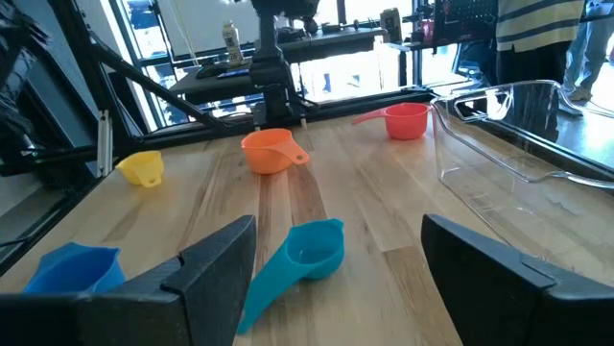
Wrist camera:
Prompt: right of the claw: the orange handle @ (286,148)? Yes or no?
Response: no

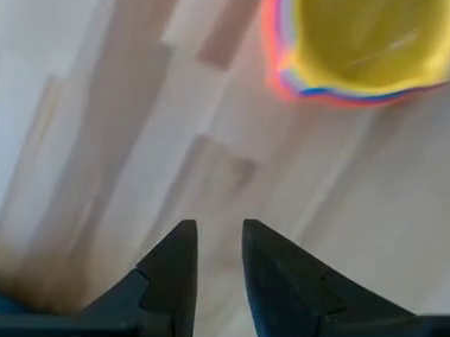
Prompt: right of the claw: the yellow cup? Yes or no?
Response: yes

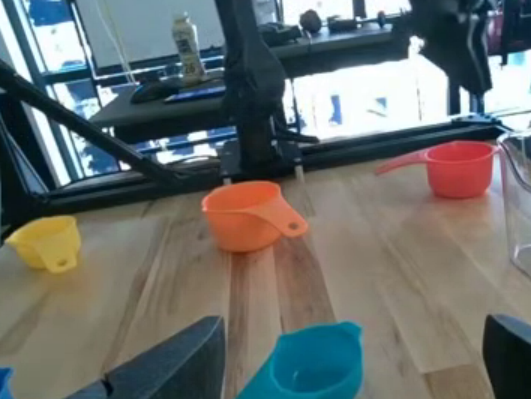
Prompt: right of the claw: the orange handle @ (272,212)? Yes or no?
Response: no

